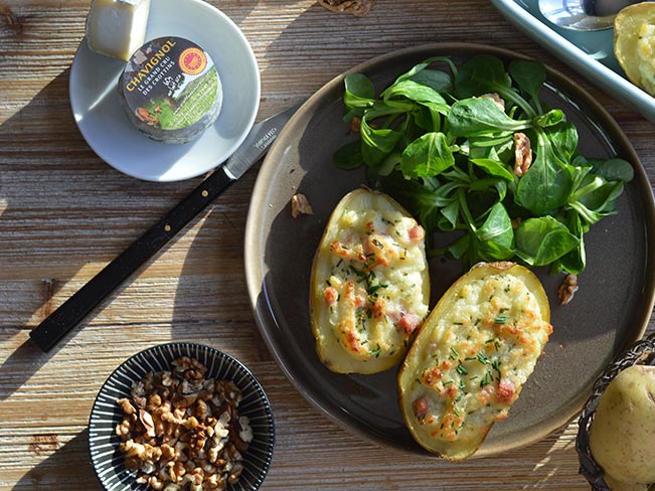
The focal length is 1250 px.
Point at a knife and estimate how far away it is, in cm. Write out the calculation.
Pixel: (159, 232)
Endpoints: (36, 343), (302, 102)
Span in the image = √((302 - 36)² + (343 - 102)²) = 359 px
Actual span ≈ 22.5 cm
Distance from the camera = focal length · actual span / span in the image = 1250 · 22.5 / 359 = 78.3 cm
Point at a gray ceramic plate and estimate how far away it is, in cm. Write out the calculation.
Pixel: (575, 324)
Endpoints: (246, 233), (653, 300)
Span in the image = √((653 - 246)² + (300 - 233)²) = 412 px
Actual span ≈ 26.0 cm
Distance from the camera = focal length · actual span / span in the image = 1250 · 26.0 / 412 = 78.9 cm
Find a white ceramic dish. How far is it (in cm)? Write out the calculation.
Pixel: (132, 141)
Endpoints: (92, 147), (247, 42)
Span in the image = √((247 - 92)² + (147 - 42)²) = 187 px
Actual span ≈ 11.7 cm
Distance from the camera = focal length · actual span / span in the image = 1250 · 11.7 / 187 = 78.2 cm
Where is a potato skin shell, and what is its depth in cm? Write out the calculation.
Pixel: (425, 338)
Endpoints: (417, 441), (501, 262)
Span in the image = √((501 - 417)² + (441 - 262)²) = 198 px
Actual span ≈ 12.0 cm
Distance from the camera = focal length · actual span / span in the image = 1250 · 12.0 / 198 = 75.8 cm
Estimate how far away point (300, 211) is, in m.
0.781
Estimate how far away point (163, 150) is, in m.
0.784
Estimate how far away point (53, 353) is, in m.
0.793
